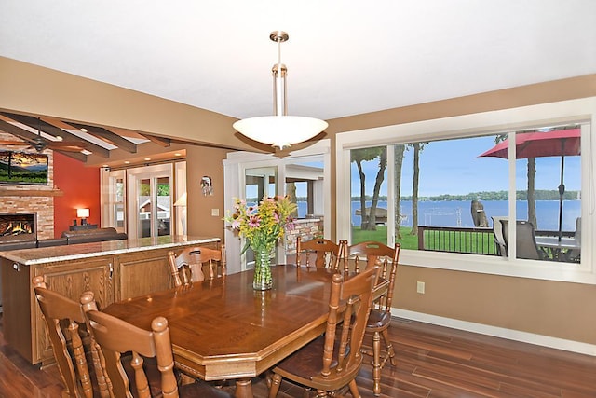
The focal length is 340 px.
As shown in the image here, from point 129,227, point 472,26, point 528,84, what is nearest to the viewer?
point 472,26

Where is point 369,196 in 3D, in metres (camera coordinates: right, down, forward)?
(0.87, -0.03, 4.19)

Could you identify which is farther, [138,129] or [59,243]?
[59,243]

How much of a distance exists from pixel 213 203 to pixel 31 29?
3.90 meters

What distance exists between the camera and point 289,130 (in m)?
2.19

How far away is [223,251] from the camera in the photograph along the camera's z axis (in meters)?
2.64

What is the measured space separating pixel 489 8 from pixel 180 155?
231 inches

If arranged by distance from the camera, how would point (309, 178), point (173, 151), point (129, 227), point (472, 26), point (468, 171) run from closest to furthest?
point (472, 26) → point (468, 171) → point (309, 178) → point (173, 151) → point (129, 227)

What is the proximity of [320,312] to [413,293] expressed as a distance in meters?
2.39

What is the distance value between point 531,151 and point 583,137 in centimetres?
39

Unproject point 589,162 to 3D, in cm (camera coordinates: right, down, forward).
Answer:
(246, -31, 288)

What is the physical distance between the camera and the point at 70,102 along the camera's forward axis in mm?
2781

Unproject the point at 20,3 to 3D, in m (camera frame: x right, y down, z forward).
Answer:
(-1.45, -1.02, 1.78)

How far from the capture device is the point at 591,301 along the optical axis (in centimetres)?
288

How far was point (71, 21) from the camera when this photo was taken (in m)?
1.97

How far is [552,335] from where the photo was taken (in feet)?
9.96

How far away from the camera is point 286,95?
10.7 ft

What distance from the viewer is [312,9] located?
6.16ft

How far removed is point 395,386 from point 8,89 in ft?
11.4

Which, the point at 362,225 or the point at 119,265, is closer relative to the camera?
the point at 119,265

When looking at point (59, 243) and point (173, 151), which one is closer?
point (59, 243)

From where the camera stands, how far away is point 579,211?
118 inches

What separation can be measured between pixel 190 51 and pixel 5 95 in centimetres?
138
